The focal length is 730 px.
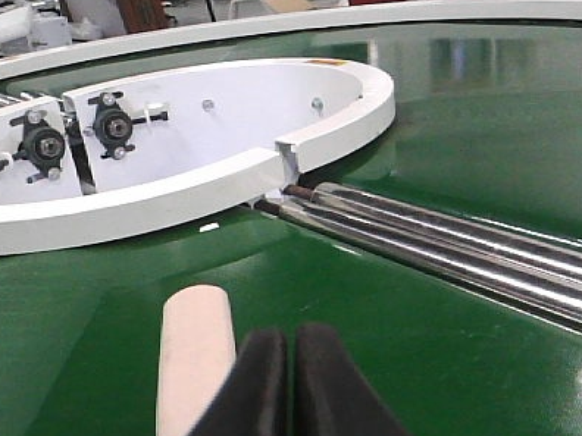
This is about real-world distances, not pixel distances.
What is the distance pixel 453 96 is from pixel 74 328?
618 mm

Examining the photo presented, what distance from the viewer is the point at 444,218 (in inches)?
23.64

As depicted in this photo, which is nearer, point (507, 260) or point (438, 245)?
point (507, 260)

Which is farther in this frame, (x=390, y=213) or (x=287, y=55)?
(x=287, y=55)

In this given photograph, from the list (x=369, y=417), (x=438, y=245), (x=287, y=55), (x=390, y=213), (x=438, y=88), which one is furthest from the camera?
(x=287, y=55)

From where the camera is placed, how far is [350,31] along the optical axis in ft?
5.088

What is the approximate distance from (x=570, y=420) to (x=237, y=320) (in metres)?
0.221

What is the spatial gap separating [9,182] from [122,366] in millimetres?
651

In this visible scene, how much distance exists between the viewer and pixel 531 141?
74.8 centimetres

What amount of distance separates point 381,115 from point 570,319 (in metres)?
0.408

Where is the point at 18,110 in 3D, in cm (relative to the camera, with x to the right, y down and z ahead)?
(-39.3, -15.5, 104.4)

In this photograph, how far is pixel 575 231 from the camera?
1.809 ft

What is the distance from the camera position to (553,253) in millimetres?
520

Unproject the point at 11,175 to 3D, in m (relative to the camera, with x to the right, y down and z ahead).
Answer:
(-0.397, -0.061, 1.029)

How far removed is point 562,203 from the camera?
59.8 cm

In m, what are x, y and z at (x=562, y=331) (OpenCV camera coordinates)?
(0.158, 0.066, 0.431)

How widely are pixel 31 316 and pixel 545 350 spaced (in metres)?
0.358

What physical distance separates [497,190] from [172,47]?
122.3cm

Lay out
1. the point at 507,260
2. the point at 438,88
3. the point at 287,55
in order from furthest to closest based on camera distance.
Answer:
the point at 287,55, the point at 438,88, the point at 507,260

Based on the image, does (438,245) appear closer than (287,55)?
Yes

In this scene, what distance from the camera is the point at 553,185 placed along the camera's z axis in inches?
24.96

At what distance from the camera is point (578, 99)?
85.9cm

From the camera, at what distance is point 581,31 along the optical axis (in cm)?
119.8
